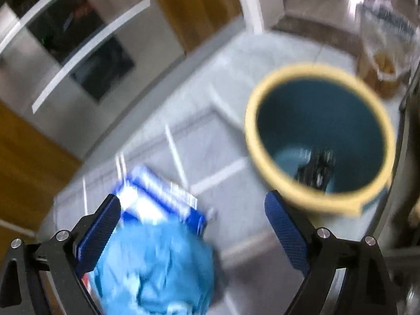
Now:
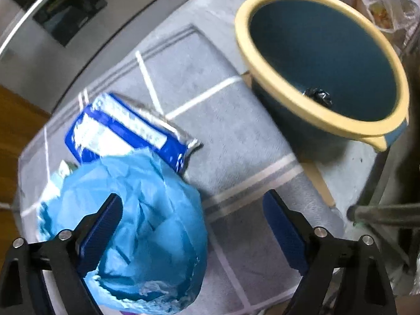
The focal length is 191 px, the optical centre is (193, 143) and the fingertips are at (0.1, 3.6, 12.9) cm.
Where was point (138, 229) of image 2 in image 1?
[167, 272]
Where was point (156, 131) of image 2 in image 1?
[182, 205]
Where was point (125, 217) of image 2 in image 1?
[158, 264]
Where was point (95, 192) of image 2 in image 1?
[135, 247]
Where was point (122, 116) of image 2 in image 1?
[156, 188]
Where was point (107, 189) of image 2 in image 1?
[145, 245]
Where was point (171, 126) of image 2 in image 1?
[194, 199]
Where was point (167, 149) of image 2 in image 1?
[190, 218]
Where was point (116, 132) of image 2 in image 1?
[151, 201]
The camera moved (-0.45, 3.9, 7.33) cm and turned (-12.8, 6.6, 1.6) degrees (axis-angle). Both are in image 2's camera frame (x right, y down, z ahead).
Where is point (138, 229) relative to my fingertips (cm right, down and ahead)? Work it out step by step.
In image 1: (167, 272)
Lens distortion: too large to triangulate
Depth by eye ≈ 15.1 cm
Right of the camera ≈ -4.9 cm
Down from the camera ≈ 7.6 cm
Offset = (right, down, depth) - fingertips = (-4.9, 7.6, 15.1) - (0.1, 3.6, 12.9) = (-5.0, 4.0, 2.2) cm
Would the fingertips close on that exact spot? no
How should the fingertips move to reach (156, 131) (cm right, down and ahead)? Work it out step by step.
In image 1: (182, 205)
Lens distortion: too large to triangulate
Depth by eye ≈ 20.4 cm
Right of the camera = (x - centre x) * depth / focal length = (156 - 193) * 20.4 / 191 = -4.0 cm
Down from the camera = (y - centre y) * depth / focal length = (131 - 143) * 20.4 / 191 = -1.3 cm
Offset = (right, down, depth) - fingertips = (-4.0, -1.3, 20.4) - (0.1, 3.6, 12.9) = (-4.1, -4.9, 7.5) cm
Would the fingertips close on that exact spot? no
